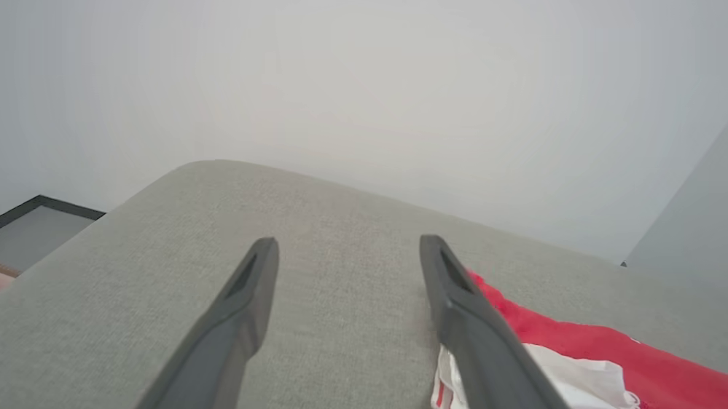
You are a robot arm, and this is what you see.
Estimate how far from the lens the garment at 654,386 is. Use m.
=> 0.305
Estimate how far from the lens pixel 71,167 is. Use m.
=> 0.831
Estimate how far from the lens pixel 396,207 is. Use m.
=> 0.507
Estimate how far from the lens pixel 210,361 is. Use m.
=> 0.067
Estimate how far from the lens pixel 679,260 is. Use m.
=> 0.771
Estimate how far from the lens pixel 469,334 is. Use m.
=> 0.073
